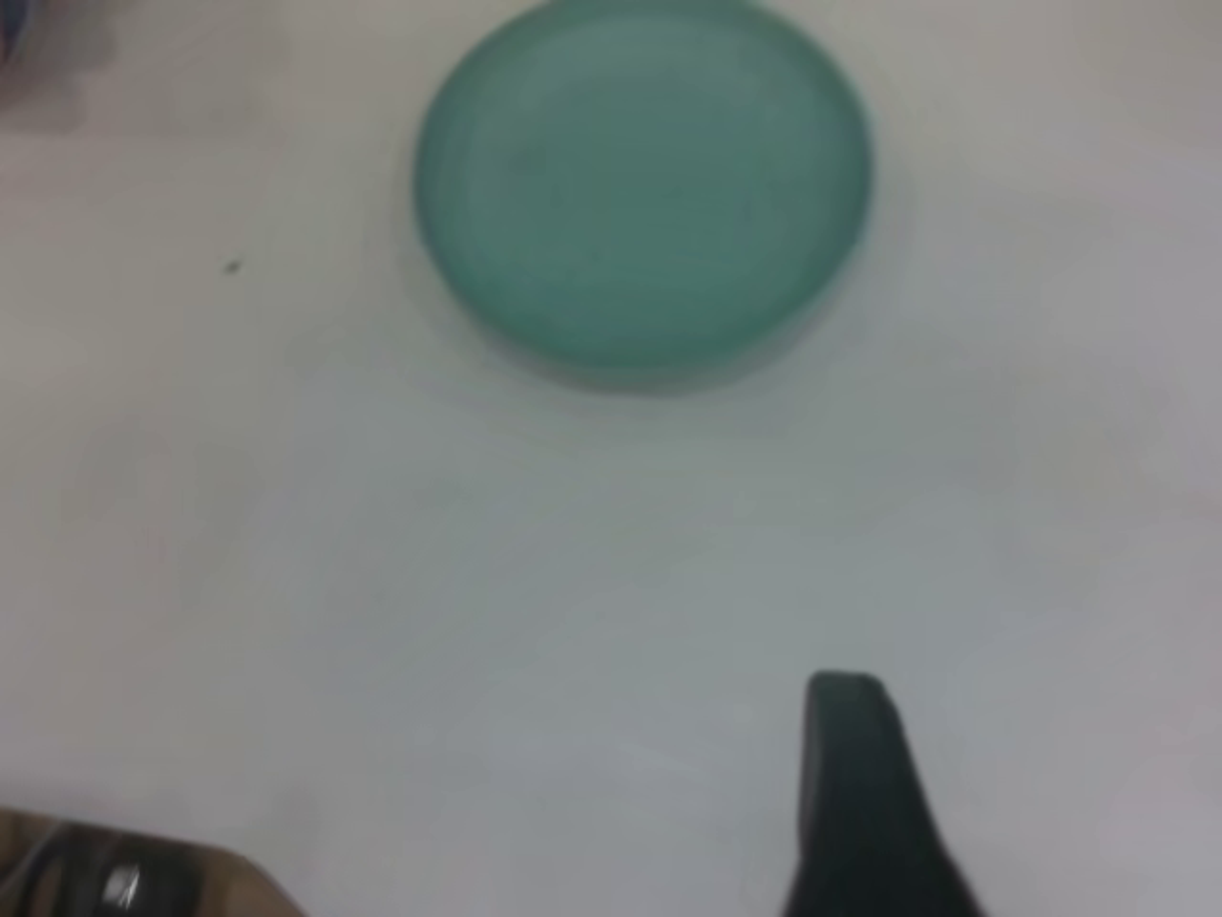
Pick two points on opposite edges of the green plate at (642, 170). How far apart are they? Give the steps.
Physical span ≈ 19.7 cm
Edges: (417, 185), (869, 185)
Span in the image = 869 - 417 = 452 px
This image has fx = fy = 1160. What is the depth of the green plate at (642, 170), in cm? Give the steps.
Distance from the camera = focal length * physical span / span in the image = 1160 * 19.7 / 452 = 50.6 cm
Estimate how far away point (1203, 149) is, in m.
0.515
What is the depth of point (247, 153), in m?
0.544
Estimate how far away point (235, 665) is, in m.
0.458
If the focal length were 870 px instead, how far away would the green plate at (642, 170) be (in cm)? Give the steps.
Distance from the camera = focal length * physical span / span in the image = 870 * 19.7 / 452 = 37.9 cm
